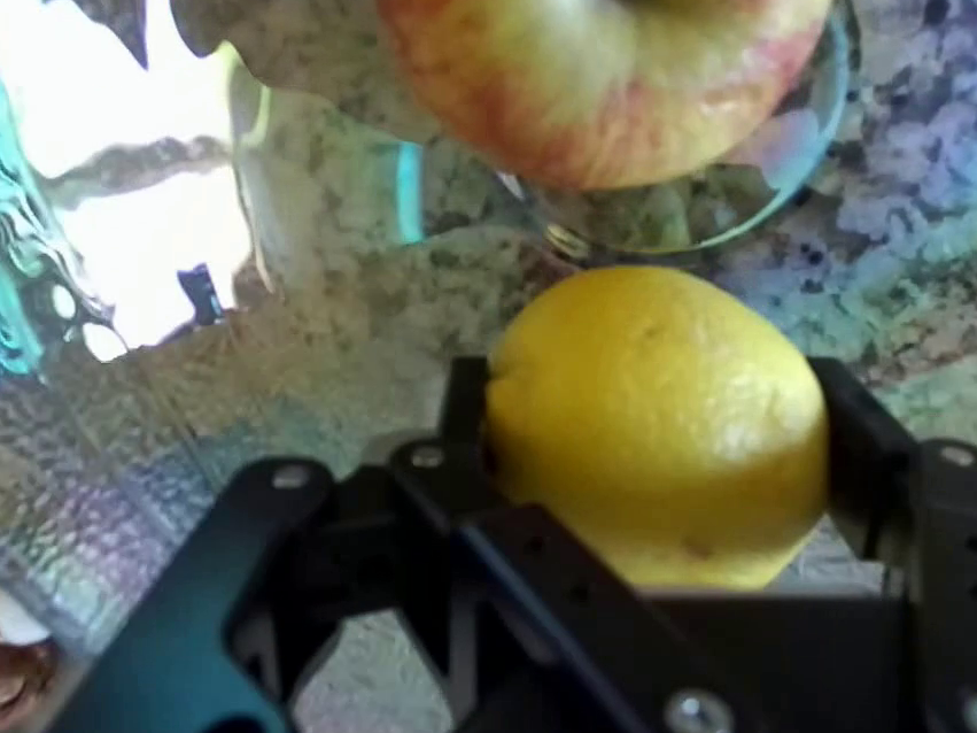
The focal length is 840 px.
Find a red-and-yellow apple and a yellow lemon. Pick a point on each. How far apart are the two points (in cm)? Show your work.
Red-and-yellow apple: pixel (580, 69), depth ≈ 13.4 cm
Yellow lemon: pixel (653, 461), depth ≈ 13.0 cm
Gap across the image ≈ 6.3 cm
Depth gap = 13.4 - 13.0 = 0.4 cm
Distance = √(gap across the image² + depth gap²) = √(6.3² + 0.4²) = 6.3 cm
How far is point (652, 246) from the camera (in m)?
0.223
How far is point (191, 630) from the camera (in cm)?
8.7
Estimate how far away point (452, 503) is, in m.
0.110
